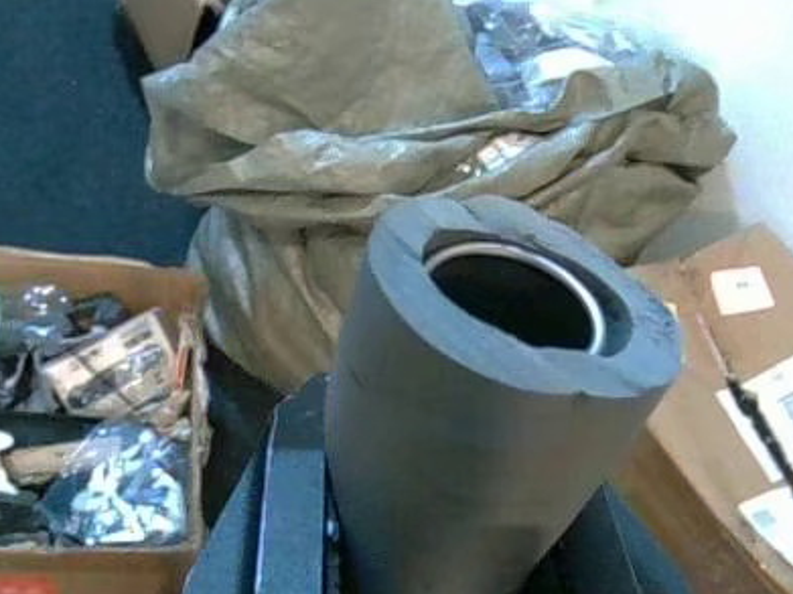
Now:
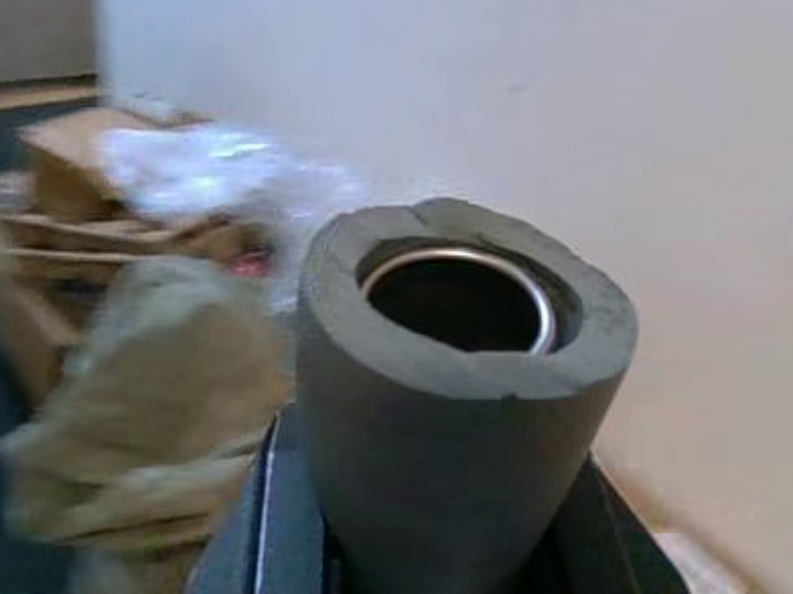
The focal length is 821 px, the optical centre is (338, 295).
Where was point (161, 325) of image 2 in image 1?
out of view
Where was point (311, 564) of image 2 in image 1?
on the gripper
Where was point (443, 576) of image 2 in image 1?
on the gripper
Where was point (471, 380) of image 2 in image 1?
on the gripper
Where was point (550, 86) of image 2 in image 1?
out of view
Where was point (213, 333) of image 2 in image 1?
out of view
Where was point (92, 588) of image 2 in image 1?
[208, 263]
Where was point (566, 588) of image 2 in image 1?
on the gripper
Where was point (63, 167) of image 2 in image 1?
out of view
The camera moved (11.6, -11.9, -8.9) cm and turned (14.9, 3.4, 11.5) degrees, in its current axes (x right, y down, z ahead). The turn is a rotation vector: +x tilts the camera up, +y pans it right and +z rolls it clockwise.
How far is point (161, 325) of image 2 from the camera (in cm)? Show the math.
Match in image 1: out of view, so can't triangulate
Depth ≈ 89.3 cm
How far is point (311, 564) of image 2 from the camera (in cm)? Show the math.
Match in image 1: it moves with the camera, so can't triangulate
Depth ≈ 7.2 cm
